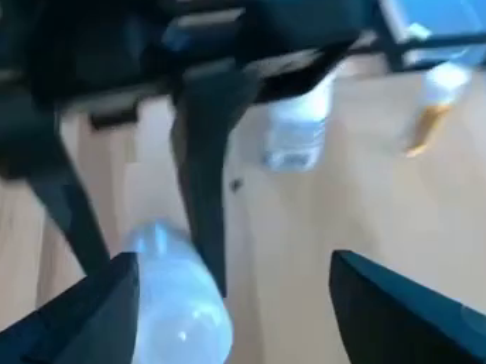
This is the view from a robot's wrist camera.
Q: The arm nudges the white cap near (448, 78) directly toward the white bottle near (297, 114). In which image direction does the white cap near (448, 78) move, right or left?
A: left
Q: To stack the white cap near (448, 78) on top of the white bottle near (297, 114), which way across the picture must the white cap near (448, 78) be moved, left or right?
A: left
